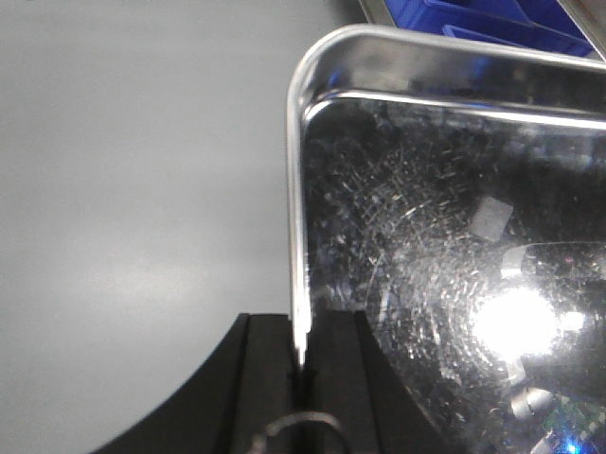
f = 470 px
the surface at <557, 237> camera distance = 17.8 cm
distance camera to the silver tray at <454, 236> = 16.4 cm
the surface at <257, 436> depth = 7.5 cm
